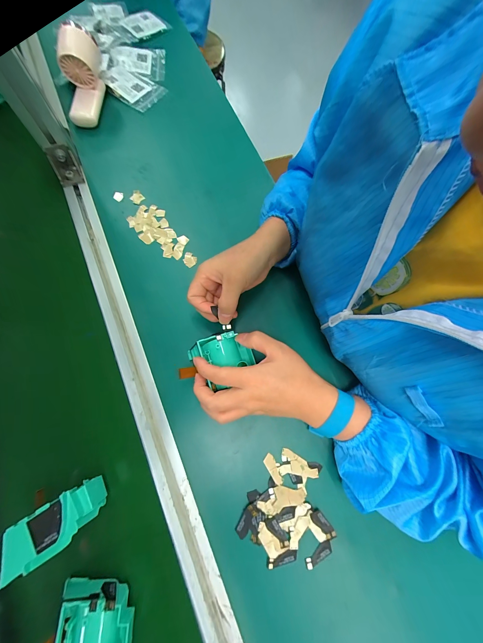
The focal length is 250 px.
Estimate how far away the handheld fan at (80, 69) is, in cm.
39.8
